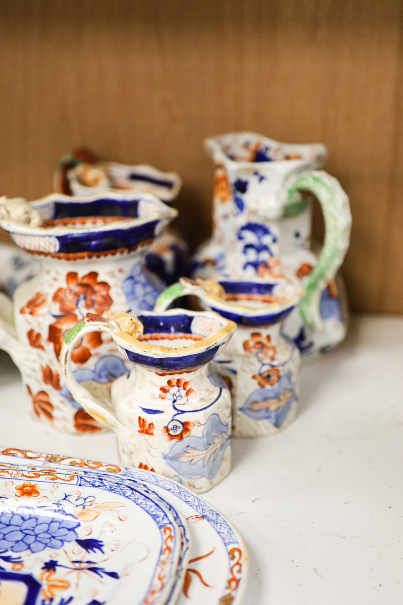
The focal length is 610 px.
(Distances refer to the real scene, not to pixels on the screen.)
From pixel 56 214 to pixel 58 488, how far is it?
1.05 feet

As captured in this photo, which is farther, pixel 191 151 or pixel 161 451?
pixel 191 151

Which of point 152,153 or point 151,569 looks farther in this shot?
point 152,153

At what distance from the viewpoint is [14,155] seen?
0.97 m

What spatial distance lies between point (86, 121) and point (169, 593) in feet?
2.39

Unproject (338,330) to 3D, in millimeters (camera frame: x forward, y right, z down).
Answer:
(727, 163, 33)

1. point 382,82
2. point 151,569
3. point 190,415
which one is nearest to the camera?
point 151,569

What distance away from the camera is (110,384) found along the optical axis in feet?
1.97

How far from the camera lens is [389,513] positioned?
49 centimetres

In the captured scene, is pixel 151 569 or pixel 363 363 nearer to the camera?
pixel 151 569

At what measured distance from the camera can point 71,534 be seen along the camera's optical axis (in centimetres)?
45

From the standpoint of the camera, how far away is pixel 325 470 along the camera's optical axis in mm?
556

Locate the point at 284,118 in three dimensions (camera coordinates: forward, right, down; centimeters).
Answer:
(85, 12, -26)

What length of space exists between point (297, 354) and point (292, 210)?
18 centimetres

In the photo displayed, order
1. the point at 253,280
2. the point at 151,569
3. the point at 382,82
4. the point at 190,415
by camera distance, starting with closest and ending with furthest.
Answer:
the point at 151,569 < the point at 190,415 < the point at 253,280 < the point at 382,82

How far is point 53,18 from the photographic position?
0.87m

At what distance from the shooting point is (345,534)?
47 centimetres

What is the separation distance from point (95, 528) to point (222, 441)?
13 centimetres

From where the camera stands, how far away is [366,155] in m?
0.84

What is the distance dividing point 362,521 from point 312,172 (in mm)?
360

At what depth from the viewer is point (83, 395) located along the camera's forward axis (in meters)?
0.54

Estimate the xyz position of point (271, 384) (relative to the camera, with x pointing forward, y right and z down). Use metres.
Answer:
(0.59, 0.07, 0.08)

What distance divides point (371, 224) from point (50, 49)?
0.53m
